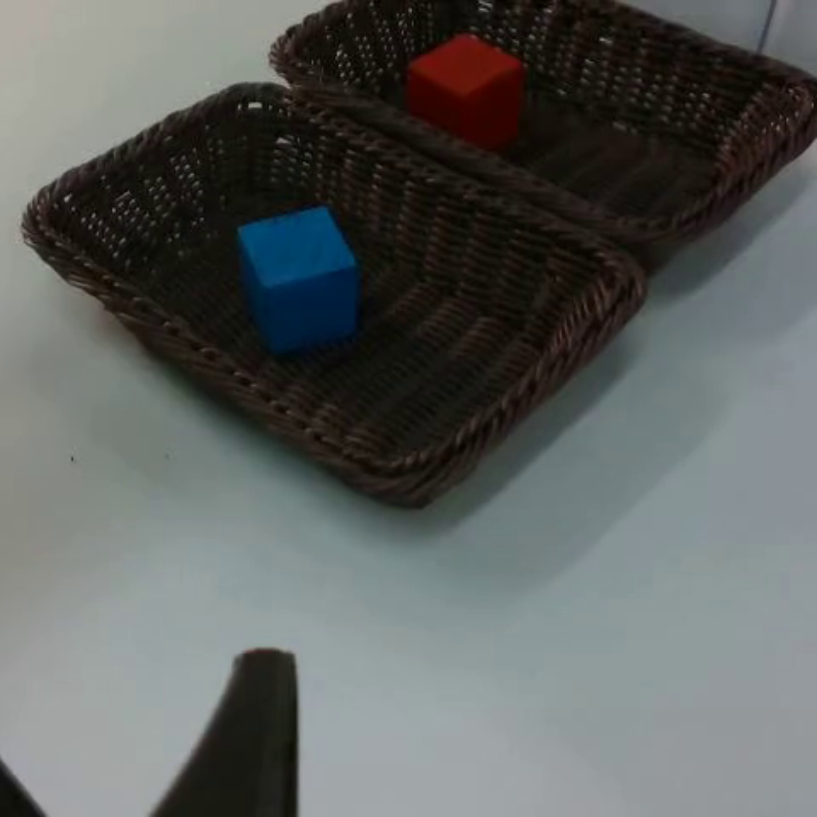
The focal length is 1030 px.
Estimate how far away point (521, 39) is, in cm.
69.3
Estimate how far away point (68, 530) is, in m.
0.49
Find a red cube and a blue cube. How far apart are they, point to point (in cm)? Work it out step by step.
Red cube: at (467, 85), depth ~ 60.3 cm
Blue cube: at (300, 273), depth ~ 51.1 cm
Gap in the image plane ~ 15.7 cm
Depth gap = 60.3 - 51.1 = 9.2 cm
Distance = sqrt(gap in the image plane**2 + depth gap**2) = sqrt(15.7**2 + 9.2**2) = 18.2 cm
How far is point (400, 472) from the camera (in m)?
0.43
